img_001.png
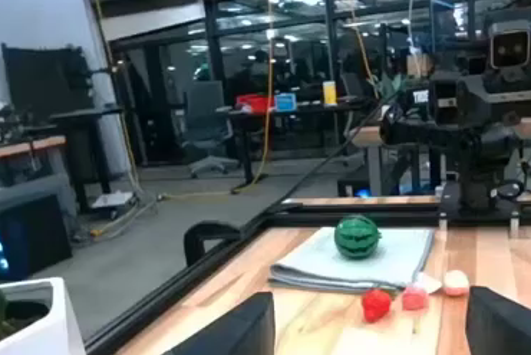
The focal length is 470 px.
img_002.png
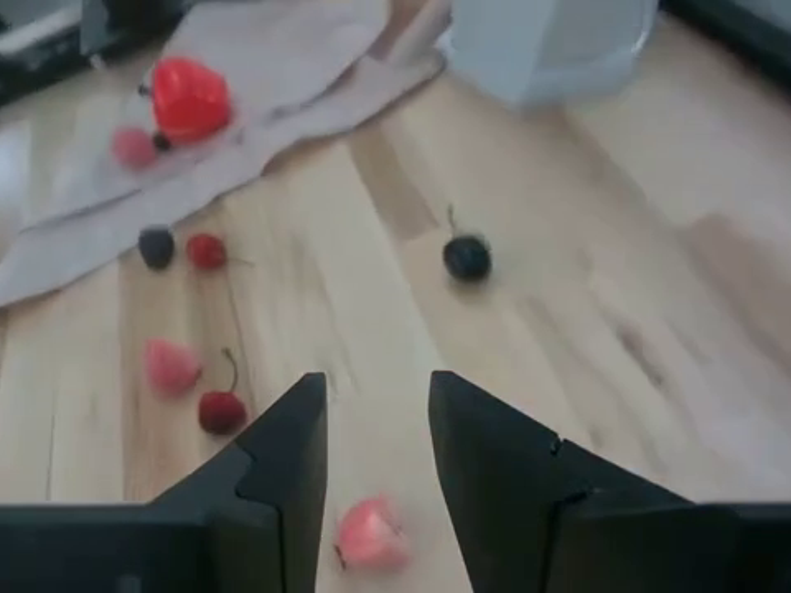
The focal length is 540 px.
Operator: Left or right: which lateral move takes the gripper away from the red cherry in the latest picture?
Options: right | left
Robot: right
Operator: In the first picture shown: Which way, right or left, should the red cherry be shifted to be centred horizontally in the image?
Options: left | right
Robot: left
